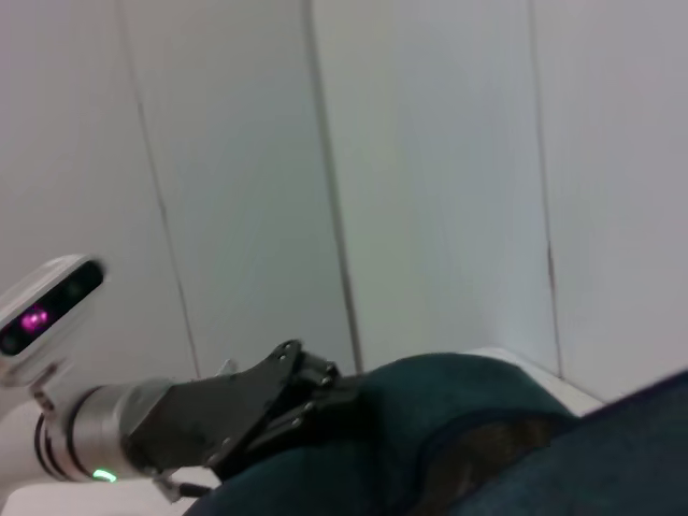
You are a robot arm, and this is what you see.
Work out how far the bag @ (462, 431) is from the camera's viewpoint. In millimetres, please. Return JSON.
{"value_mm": 254}

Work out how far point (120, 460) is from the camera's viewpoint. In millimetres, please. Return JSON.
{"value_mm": 369}

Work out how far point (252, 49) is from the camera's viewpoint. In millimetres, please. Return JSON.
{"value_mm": 1243}

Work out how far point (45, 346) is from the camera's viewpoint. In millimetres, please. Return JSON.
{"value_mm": 370}

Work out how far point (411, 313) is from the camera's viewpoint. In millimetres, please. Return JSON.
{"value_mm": 1081}

